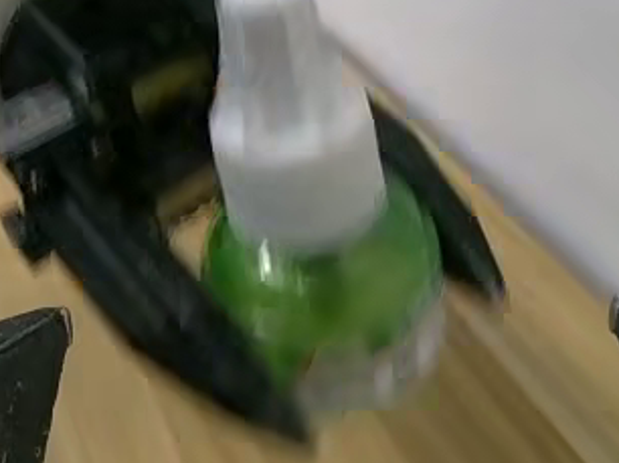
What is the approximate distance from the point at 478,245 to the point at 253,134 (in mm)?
66

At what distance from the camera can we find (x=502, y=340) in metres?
0.34

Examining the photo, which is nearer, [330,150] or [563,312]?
[330,150]

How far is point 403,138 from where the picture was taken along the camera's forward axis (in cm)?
18.1

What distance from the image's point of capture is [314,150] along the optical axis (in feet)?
0.40

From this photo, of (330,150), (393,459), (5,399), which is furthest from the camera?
(393,459)

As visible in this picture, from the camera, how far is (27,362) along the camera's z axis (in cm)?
8.8

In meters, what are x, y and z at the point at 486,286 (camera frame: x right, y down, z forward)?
(0.037, 0.012, 0.168)

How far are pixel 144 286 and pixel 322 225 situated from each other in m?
0.04

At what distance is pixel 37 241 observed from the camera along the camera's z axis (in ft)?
0.55

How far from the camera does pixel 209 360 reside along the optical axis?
0.443 feet

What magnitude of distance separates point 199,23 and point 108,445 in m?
0.22

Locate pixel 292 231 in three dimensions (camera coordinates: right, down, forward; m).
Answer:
(-0.003, 0.000, 0.131)

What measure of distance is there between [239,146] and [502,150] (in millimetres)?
301

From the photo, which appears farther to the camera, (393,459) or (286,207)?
(393,459)

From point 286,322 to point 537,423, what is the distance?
8.16 inches

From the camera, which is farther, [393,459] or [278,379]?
[393,459]

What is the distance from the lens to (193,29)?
165 millimetres

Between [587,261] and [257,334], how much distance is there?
262 mm

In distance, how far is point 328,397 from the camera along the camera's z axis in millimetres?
144

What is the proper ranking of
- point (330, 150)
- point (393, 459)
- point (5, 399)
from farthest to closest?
point (393, 459), point (330, 150), point (5, 399)

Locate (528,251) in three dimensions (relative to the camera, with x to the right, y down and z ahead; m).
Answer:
(0.101, 0.010, 0.367)

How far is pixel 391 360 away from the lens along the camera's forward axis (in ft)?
0.47
